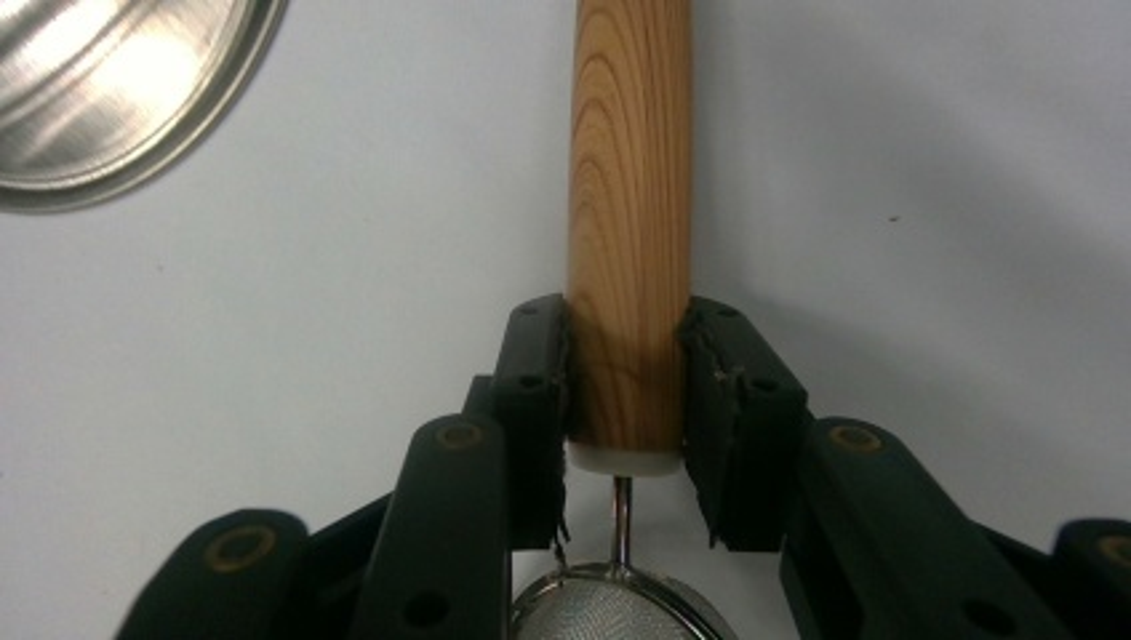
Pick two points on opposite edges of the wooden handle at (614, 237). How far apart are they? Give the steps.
True size ≈ 1.8 cm
Endpoints: (572, 237), (686, 237)
Size in pixels = 686 - 572 = 114 px
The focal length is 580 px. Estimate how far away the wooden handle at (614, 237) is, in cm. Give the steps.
Depth = focal length × true size / size in pixels = 580 × 1.8 / 114 = 9.2 cm
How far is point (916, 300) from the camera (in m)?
0.108
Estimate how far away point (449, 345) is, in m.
0.126
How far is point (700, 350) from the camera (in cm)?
8.4
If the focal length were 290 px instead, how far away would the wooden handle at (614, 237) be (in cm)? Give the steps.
Depth = focal length × true size / size in pixels = 290 × 1.8 / 114 = 4.6 cm
